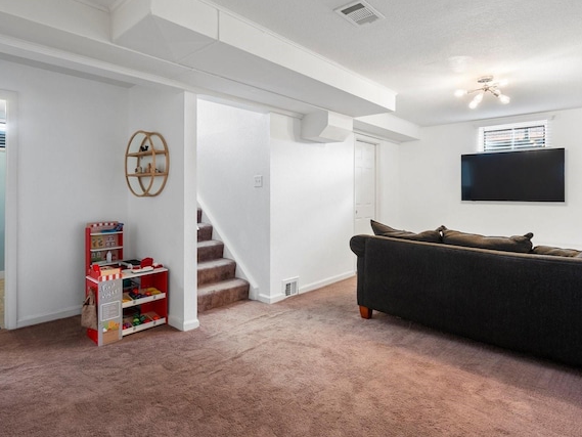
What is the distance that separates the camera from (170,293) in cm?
330

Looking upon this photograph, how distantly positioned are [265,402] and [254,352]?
0.66 m

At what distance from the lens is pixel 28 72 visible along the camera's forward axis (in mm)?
3161

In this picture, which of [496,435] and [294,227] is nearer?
[496,435]

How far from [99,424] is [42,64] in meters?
2.91

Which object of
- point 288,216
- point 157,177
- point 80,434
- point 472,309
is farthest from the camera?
point 288,216

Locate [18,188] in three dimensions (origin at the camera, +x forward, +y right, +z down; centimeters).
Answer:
(312, -234, -25)

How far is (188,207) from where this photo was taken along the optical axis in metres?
3.15

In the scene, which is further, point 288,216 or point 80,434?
point 288,216

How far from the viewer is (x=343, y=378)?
2.38m

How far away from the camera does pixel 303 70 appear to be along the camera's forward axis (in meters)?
2.87

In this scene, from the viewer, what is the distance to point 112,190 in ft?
12.2

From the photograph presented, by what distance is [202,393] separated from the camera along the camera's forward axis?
7.12ft

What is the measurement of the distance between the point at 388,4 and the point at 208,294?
2918mm

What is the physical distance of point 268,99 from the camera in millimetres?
3534

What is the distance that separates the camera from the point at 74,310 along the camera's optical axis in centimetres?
349

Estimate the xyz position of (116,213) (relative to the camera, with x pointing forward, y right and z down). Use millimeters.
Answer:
(3768, -1811, -53)

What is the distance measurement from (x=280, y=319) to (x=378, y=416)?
158 centimetres

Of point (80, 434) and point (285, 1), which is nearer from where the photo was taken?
point (80, 434)

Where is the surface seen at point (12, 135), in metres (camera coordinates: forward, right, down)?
(3.07, -2.36, -0.70)

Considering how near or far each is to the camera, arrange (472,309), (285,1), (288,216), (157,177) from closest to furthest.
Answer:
(285,1), (472,309), (157,177), (288,216)

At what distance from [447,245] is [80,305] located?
3.42 metres

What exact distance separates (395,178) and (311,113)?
288 cm
